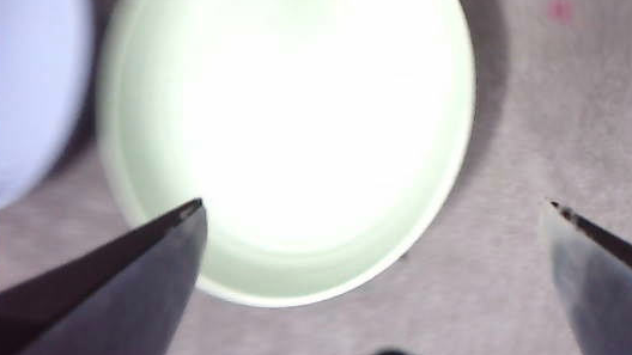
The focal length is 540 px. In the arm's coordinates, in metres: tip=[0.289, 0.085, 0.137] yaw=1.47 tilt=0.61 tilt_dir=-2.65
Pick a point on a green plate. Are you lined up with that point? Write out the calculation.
Green plate: pixel (285, 89)
Where the gripper would land if lowered vertically: (477, 198)
Gap right in the image ~ -0.100 m
Gap up in the image ~ 0.054 m
Image right, in the arm's axes = (cos(yaw), sin(yaw)) = (cos(1.47), sin(1.47)) = (0.101, 0.995)
Image up, in the arm's axes = (-sin(yaw), cos(yaw)) = (-0.995, 0.101)
Move = gap right * image right + gap up * image up = -0.100 * (0.101, 0.995) + 0.054 * (-0.995, 0.101) = (-0.064, -0.094) m
Target = tip + move = (0.289, 0.085) + (-0.064, -0.094) = (0.225, -0.009) m
Length of the move = sqrt((-0.064)**2 + (-0.094)**2) = 0.114 m
Lined up (within 0.02 m)? 0.114 >= 0.02, so no
